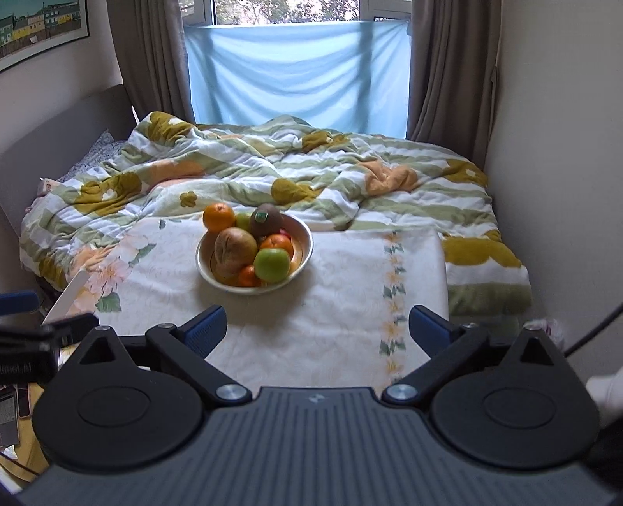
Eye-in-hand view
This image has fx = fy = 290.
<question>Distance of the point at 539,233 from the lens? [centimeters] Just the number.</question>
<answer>75.3</answer>
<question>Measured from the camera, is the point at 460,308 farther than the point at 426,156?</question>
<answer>No.</answer>
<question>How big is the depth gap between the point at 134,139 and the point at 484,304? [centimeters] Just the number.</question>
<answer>55.9</answer>
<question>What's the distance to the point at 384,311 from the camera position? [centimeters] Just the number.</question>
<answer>40.9</answer>
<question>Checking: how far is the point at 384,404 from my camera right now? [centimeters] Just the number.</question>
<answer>5.4</answer>
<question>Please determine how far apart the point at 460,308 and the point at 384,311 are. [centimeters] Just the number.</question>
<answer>26.1</answer>
